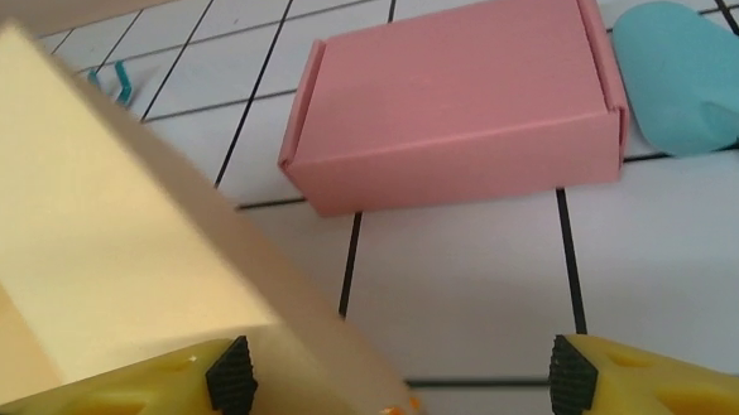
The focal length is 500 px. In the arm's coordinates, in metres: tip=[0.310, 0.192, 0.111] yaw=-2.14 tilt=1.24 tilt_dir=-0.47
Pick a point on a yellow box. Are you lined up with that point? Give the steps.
Yellow box: pixel (111, 239)
Where the gripper would land if lowered vertically: below the picture
Gap right in the picture ≈ -0.064 m
Gap up in the picture ≈ 0.031 m
Picture right, in the arm's axes = (cos(yaw), sin(yaw)) = (cos(-2.14), sin(-2.14)) = (-0.539, -0.842)
Picture up, in the arm's axes = (-sin(yaw), cos(yaw)) = (0.842, -0.539)
Move = gap right · picture right + gap up · picture up = -0.064 · (-0.539, -0.842) + 0.031 · (0.842, -0.539) = (0.061, 0.037) m
Target = tip + move = (0.310, 0.192) + (0.061, 0.037) = (0.371, 0.229) m
Distance to move = √(0.061² + 0.037²) = 0.071 m
Lined up (within 0.02 m)? 0.071 ≥ 0.02, so no
